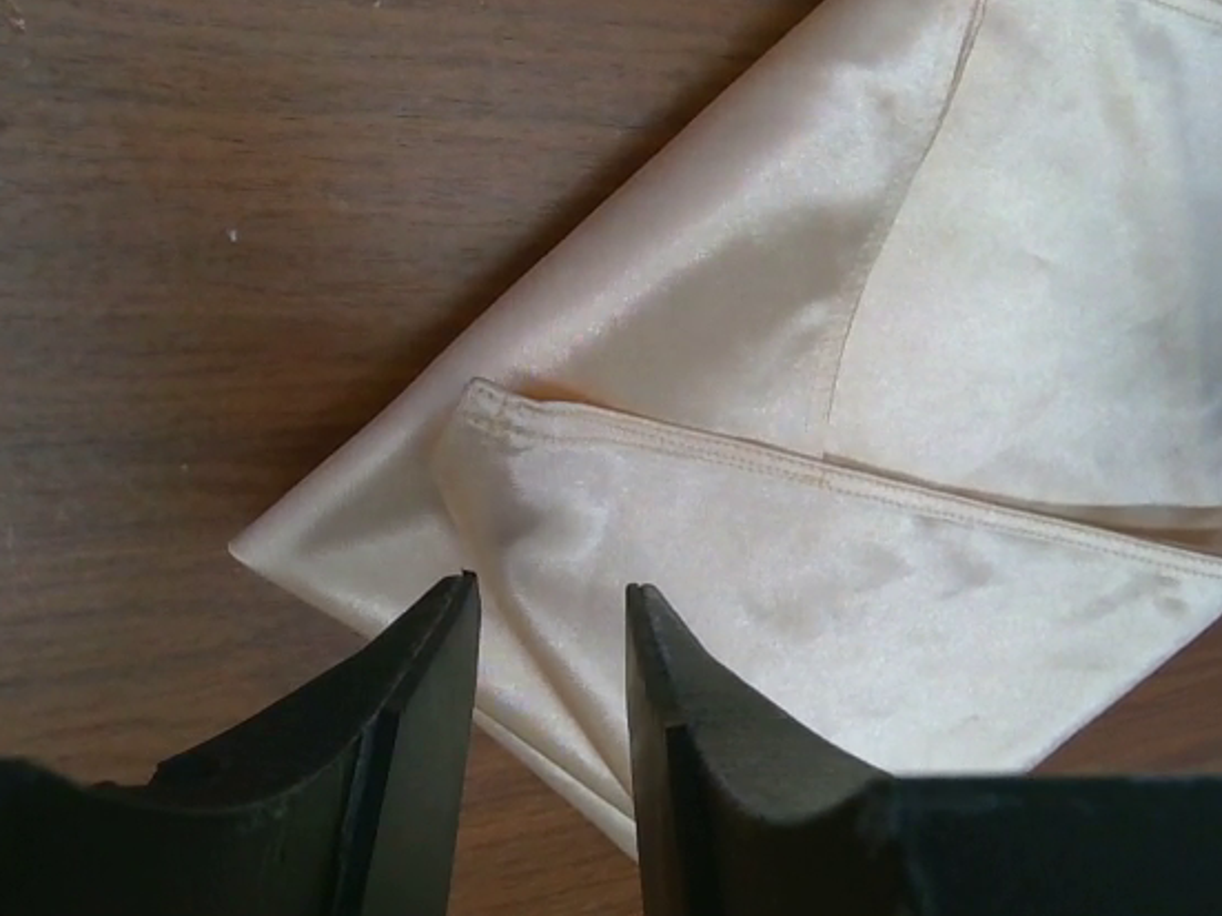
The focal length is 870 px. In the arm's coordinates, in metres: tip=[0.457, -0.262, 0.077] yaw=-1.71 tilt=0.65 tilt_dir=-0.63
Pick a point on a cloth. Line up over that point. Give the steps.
Cloth: at (905, 375)
Where the gripper would land: (490, 522)
Gap right in the image ≈ 0.118 m
Gap up in the image ≈ 0.023 m
Image right, in the arm's axes = (cos(yaw), sin(yaw)) = (cos(-1.71), sin(-1.71)) = (-0.139, -0.990)
Image up, in the arm's axes = (-sin(yaw), cos(yaw)) = (0.990, -0.139)
Move = gap right × image right + gap up × image up = 0.118 × (-0.139, -0.990) + 0.023 × (0.990, -0.139) = (0.006, -0.120) m
Target = tip + move = (0.457, -0.262) + (0.006, -0.120) = (0.463, -0.382) m
Length of the move = √(0.006² + (-0.120)²) = 0.120 m
Lined up already (within 0.02 m)? 0.120 ≥ 0.02, so no
